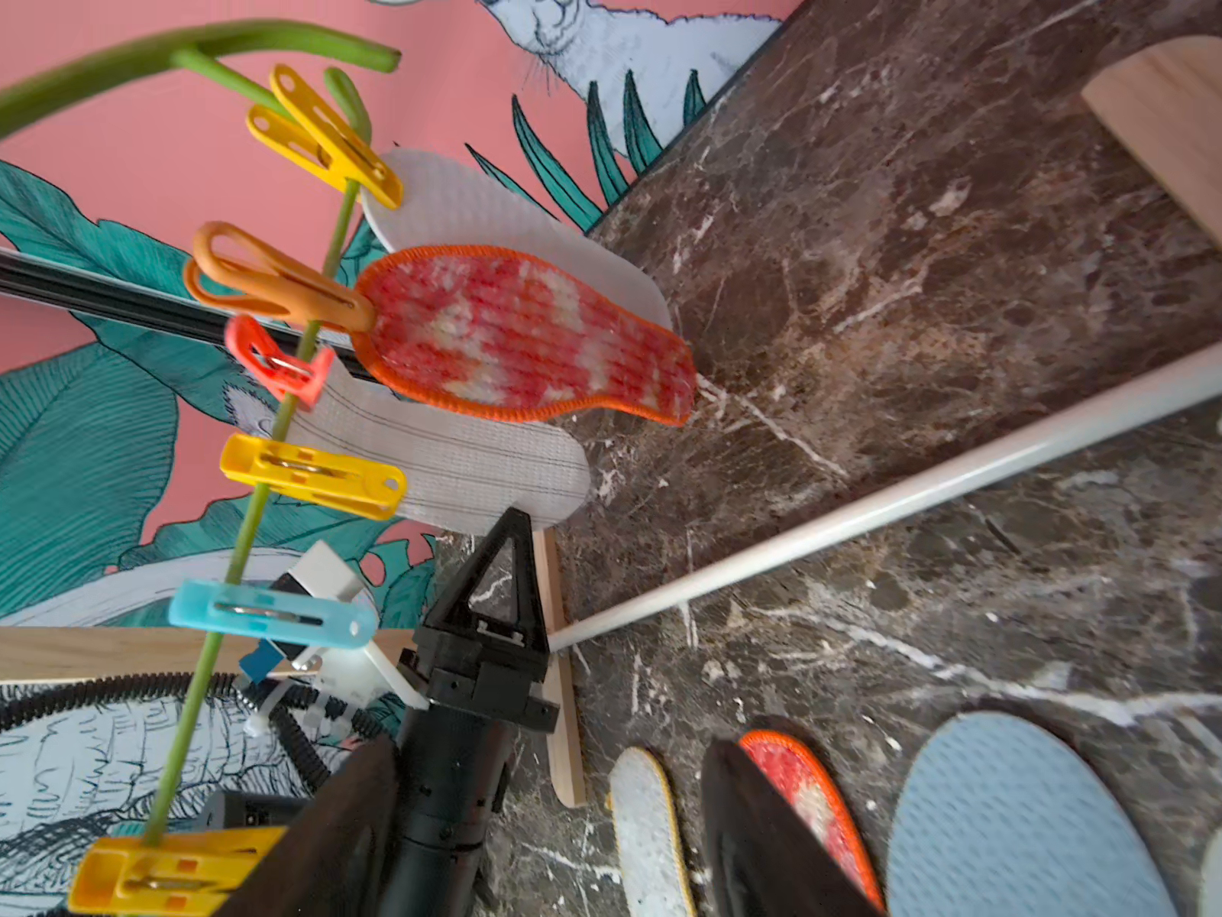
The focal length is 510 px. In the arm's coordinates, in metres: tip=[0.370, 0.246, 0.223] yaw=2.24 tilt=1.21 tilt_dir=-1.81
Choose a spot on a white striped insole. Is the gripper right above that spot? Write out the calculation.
White striped insole: at (450, 469)
Going straight down, the gripper lands at: (1004, 726)
Gap right in the image ≈ -0.155 m
Gap up in the image ≈ 0.112 m
Image right, in the arm's axes = (cos(yaw), sin(yaw)) = (cos(2.24), sin(2.24)) = (-0.620, 0.784)
Image up, in the arm's axes = (-sin(yaw), cos(yaw)) = (-0.784, -0.620)
Move = gap right * image right + gap up * image up = -0.155 * (-0.620, 0.784) + 0.112 * (-0.784, -0.620) = (0.008, -0.191) m
Goal = tip + move = (0.370, 0.246) + (0.008, -0.191) = (0.378, 0.055) m
Length of the move = sqrt(0.008^2 + (-0.191)^2) = 0.191 m
Lined up (within 0.02 m)? 0.191 >= 0.02, so no
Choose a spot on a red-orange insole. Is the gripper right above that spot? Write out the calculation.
Red-orange insole: at (528, 340)
Going straight down, the gripper lands at: (1004, 726)
Gap right in the image ≈ -0.088 m
Gap up in the image ≈ 0.154 m
Image right, in the arm's axes = (cos(yaw), sin(yaw)) = (cos(2.24), sin(2.24)) = (-0.620, 0.784)
Image up, in the arm's axes = (-sin(yaw), cos(yaw)) = (-0.784, -0.620)
Move = gap right * image right + gap up * image up = -0.088 * (-0.620, 0.784) + 0.154 * (-0.784, -0.620) = (-0.066, -0.164) m
Goal = tip + move = (0.370, 0.246) + (-0.066, -0.164) = (0.304, 0.082) m
Length of the move = sqrt((-0.066)^2 + (-0.164)^2) = 0.177 m
Lined up (within 0.02 m)? 0.177 >= 0.02, so no
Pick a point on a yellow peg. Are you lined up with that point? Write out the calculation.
Yellow peg: at (164, 868)
Going straight down, the gripper lands at: (1004, 726)
Gap right in the image ≈ -0.093 m
Gap up in the image ≈ -0.029 m
Image right, in the arm's axes = (cos(yaw), sin(yaw)) = (cos(2.24), sin(2.24)) = (-0.620, 0.784)
Image up, in the arm's axes = (-sin(yaw), cos(yaw)) = (-0.784, -0.620)
Move = gap right * image right + gap up * image up = -0.093 * (-0.620, 0.784) + (-0.029) * (-0.784, -0.620) = (0.080, -0.055) m
Goal = tip + move = (0.370, 0.246) + (0.080, -0.055) = (0.450, 0.191) m
Length of the move = sqrt(0.080^2 + (-0.055)^2) = 0.097 m
Lined up (within 0.02 m)? 0.097 >= 0.02, so no
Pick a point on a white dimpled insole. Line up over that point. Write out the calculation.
White dimpled insole: at (487, 215)
Going straight down, the gripper lands at: (1004, 726)
Gap right in the image ≈ -0.081 m
Gap up in the image ≈ 0.204 m
Image right, in the arm's axes = (cos(yaw), sin(yaw)) = (cos(2.24), sin(2.24)) = (-0.620, 0.784)
Image up, in the arm's axes = (-sin(yaw), cos(yaw)) = (-0.784, -0.620)
Move = gap right * image right + gap up * image up = -0.081 * (-0.620, 0.784) + 0.204 * (-0.784, -0.620) = (-0.110, -0.190) m
Goal = tip + move = (0.370, 0.246) + (-0.110, -0.190) = (0.260, 0.056) m
Length of the move = sqrt((-0.110)^2 + (-0.190)^2) = 0.220 m
Lined up already (within 0.02 m)? 0.220 >= 0.02, so no
